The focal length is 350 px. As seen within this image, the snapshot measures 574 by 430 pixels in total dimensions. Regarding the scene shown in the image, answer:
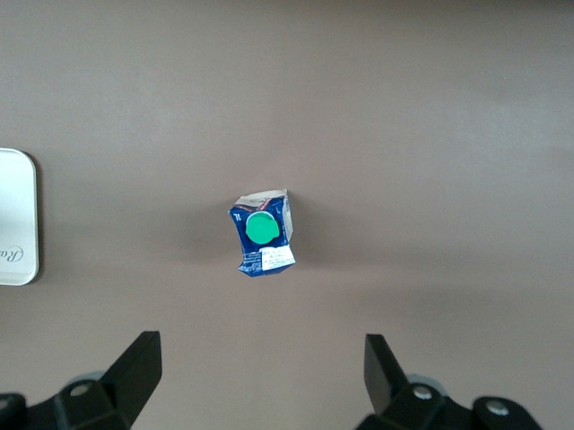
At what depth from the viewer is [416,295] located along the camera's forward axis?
57.6 centimetres

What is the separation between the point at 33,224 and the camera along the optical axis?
1.812 feet

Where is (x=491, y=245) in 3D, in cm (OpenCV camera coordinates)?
(33.0, 4.7, 56.4)

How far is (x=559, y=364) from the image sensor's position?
0.59 meters

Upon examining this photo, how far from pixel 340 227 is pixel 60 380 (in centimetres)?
55.1

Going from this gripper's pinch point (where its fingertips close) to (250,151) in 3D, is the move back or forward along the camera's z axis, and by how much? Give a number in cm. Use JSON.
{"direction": "forward", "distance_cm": 37.9}

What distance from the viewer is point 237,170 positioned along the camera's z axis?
547 millimetres

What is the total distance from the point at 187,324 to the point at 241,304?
3.90 inches

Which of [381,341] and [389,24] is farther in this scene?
[389,24]

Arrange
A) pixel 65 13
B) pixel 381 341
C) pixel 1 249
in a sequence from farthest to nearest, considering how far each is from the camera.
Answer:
pixel 1 249 → pixel 65 13 → pixel 381 341

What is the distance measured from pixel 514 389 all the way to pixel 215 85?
0.72 meters

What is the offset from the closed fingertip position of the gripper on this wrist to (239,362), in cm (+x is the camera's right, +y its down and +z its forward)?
(-7.4, 19.1, 42.9)

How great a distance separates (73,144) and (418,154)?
1.780ft

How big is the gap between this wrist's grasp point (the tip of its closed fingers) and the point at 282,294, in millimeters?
418

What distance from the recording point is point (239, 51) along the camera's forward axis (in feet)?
1.71

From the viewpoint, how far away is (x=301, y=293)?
1.888 feet

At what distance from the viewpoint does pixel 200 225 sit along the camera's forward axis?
1.835ft

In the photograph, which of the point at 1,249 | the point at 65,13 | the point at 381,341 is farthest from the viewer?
the point at 1,249

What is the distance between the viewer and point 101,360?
59.3cm

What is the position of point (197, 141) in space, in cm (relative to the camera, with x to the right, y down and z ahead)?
(-14.3, -11.6, 54.0)

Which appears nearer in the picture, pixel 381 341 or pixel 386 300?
pixel 381 341

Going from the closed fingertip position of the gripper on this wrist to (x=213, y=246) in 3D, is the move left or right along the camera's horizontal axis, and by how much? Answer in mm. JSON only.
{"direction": "left", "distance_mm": 112}

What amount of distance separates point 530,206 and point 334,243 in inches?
12.68

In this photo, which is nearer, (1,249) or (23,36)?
(23,36)

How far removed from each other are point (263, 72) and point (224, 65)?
59 millimetres

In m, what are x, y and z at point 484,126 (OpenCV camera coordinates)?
(0.305, -0.140, 0.537)

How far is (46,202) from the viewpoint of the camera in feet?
1.82
